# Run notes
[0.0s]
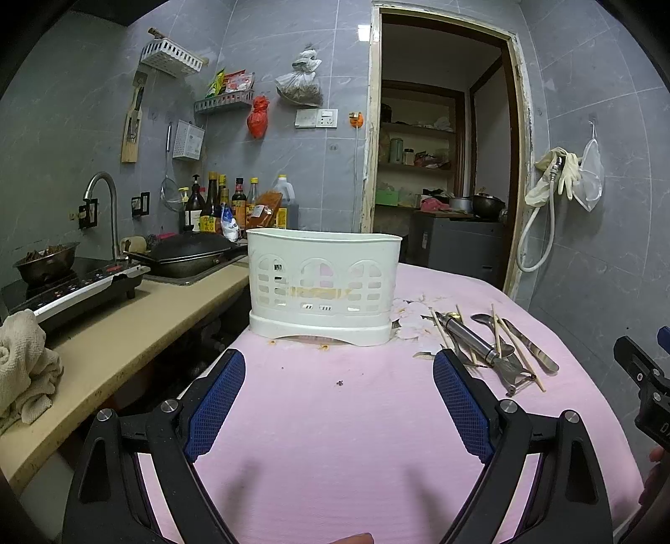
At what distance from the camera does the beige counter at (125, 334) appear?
0.253 m

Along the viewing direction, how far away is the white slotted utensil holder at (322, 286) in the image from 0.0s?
0.286 m

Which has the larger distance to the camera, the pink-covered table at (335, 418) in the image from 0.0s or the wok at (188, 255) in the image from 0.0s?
the wok

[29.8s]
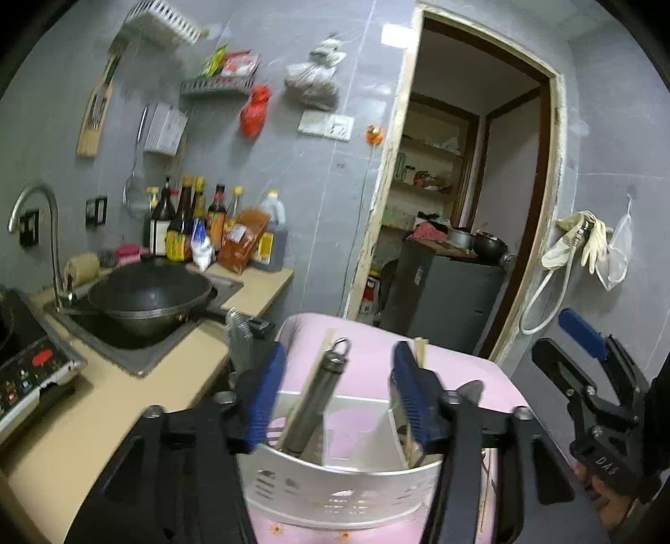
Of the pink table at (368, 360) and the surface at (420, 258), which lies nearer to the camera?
the pink table at (368, 360)

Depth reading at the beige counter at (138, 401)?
0.226 m

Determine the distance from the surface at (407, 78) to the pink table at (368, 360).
0.901 m

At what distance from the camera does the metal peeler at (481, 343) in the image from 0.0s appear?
0.285 m

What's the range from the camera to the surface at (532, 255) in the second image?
0.843 m

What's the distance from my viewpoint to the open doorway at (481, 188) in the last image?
1.683 m

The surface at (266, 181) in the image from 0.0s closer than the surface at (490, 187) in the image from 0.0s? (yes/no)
yes

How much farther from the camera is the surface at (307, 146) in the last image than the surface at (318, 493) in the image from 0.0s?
0.632 m

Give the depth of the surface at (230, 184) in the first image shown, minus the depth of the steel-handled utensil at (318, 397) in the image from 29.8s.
0.835 m

